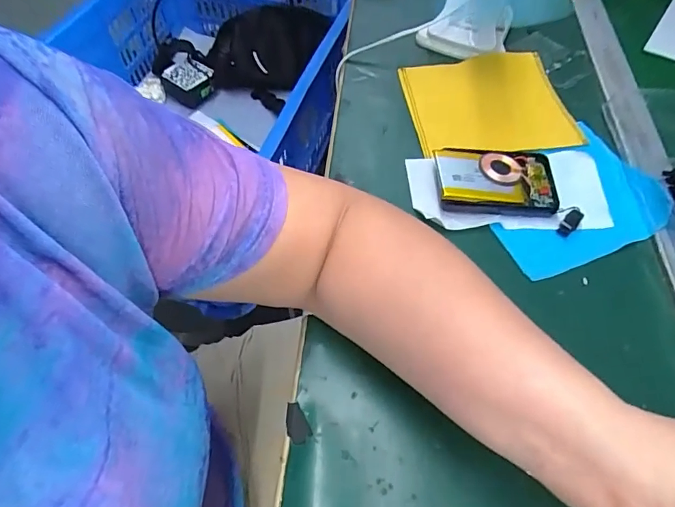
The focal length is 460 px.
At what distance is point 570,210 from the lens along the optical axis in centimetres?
40.6

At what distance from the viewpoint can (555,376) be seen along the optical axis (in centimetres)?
21.4

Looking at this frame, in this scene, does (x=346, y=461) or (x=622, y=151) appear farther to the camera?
(x=622, y=151)

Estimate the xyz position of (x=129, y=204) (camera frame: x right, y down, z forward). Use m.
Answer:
(-0.090, -0.021, 0.199)

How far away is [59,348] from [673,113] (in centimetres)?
60.3

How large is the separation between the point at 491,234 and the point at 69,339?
334 millimetres

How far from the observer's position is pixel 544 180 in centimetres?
43.0

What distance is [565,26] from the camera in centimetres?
59.3

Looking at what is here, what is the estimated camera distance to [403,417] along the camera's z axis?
12.60 inches

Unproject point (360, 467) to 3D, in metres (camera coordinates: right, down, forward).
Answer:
(0.015, 0.141, 0.300)

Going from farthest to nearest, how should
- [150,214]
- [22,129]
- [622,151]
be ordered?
[622,151], [150,214], [22,129]

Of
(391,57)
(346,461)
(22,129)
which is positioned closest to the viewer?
(22,129)

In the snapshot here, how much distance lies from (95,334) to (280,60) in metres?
0.824

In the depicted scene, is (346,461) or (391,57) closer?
(346,461)

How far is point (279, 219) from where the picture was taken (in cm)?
26.4

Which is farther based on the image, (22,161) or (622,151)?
(622,151)

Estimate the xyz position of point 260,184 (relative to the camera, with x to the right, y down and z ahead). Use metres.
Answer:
(-0.043, -0.039, 0.257)

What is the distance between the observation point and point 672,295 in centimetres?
37.1

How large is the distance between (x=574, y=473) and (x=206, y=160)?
230 millimetres

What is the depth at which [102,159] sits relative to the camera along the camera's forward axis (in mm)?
185

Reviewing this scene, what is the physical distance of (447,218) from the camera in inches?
16.35

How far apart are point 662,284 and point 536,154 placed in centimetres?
16.3

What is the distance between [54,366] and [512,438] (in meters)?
0.206
